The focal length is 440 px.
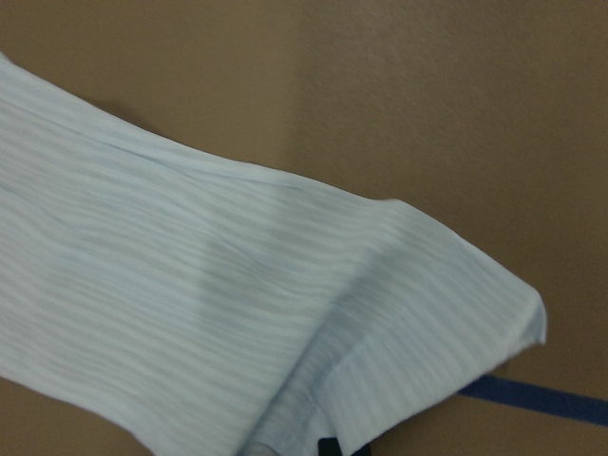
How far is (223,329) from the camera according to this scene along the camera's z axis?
0.17 m

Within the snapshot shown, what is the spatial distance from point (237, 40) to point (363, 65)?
5.3cm

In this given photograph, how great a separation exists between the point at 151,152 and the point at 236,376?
0.315ft

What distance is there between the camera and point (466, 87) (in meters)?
0.18

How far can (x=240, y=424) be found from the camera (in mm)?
172

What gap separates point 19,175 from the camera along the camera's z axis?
182 mm

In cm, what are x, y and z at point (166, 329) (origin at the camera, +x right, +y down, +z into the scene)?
(-5.6, 4.1, 17.7)

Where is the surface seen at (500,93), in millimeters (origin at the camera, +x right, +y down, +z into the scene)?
(78, -53, 175)

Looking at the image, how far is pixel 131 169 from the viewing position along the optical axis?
7.02 inches

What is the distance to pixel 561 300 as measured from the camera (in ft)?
0.56

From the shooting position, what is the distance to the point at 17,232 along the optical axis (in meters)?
0.18

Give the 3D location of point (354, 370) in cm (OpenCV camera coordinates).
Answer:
(1.9, 5.6, 17.0)

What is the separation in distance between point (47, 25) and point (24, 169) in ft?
0.20

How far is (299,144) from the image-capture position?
17.9cm

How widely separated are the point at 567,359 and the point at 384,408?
0.244 ft

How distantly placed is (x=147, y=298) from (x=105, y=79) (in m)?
0.09

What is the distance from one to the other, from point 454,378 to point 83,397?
5.81 inches

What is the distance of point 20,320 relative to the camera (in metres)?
0.18
